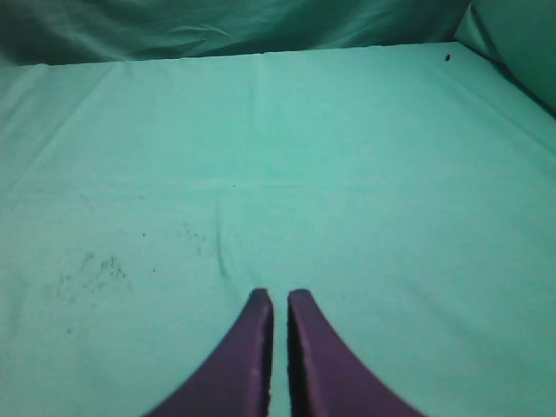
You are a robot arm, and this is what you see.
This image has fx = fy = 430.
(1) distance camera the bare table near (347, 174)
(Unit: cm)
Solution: The bare table near (347, 174) sits about 40.2 cm away.
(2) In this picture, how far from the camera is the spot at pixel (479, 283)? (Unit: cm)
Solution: That's 28.9 cm.
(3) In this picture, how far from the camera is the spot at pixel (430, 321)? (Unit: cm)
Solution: Depth: 26.8 cm.
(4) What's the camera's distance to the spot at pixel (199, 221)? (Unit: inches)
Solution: Approximately 14.2 in.
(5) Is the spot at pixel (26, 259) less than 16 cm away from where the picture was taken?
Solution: No.
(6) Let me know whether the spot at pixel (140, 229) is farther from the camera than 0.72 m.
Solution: No.
